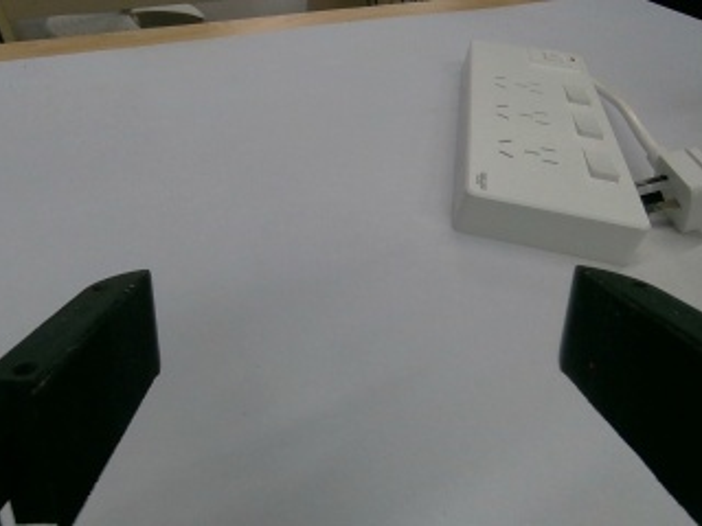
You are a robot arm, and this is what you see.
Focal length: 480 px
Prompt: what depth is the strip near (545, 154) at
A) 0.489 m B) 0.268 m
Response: B

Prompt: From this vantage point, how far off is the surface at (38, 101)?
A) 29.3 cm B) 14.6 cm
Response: A

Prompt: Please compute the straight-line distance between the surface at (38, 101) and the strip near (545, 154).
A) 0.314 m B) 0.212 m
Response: A

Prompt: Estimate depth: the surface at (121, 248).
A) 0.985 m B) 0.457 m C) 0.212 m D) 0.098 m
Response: C

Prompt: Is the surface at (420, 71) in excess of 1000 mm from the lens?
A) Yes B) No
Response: B

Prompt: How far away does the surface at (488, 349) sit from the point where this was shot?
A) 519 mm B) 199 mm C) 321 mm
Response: B

